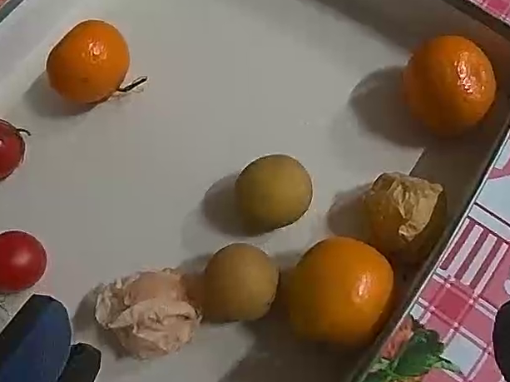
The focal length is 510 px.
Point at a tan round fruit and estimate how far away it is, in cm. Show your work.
Location: (240, 272)
Edge pixels: (238, 320), (243, 243)
Apparent size = √((243 - 238)² + (320 - 243)²) = 77 px
Real size ≈ 2.5 cm
Depth = focal length × real size / apparent size = 510 × 2.5 / 77 = 16.6 cm
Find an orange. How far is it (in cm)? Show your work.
Location: (448, 76)
Edge pixels: (415, 50), (482, 116)
Apparent size = √((482 - 415)² + (116 - 50)²) = 94 px
Real size ≈ 3.5 cm
Depth = focal length × real size / apparent size = 510 × 3.5 / 94 = 19.0 cm
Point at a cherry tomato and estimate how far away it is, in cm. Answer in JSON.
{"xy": [13, 260], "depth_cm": 16.3}
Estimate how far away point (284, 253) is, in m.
0.181
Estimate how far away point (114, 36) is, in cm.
19.4
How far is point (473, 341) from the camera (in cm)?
16.5
